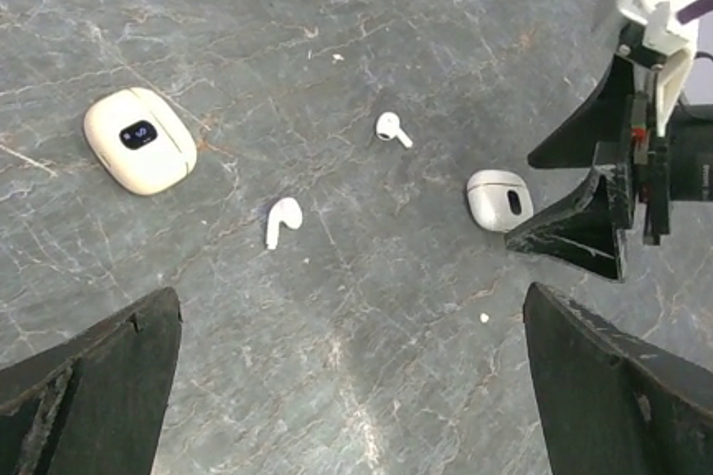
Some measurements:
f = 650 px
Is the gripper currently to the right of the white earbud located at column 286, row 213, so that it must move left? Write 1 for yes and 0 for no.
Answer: 1
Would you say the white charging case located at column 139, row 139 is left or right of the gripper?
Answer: I'm going with left.
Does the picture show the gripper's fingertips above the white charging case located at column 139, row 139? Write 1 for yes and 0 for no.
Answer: 0.
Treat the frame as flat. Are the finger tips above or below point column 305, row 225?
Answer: The finger tips appear below point column 305, row 225 in the frame.
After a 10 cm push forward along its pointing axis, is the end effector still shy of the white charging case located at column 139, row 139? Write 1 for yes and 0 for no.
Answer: 1
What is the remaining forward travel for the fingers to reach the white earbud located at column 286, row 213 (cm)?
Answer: Roughly 15.3 cm ahead of the tips.
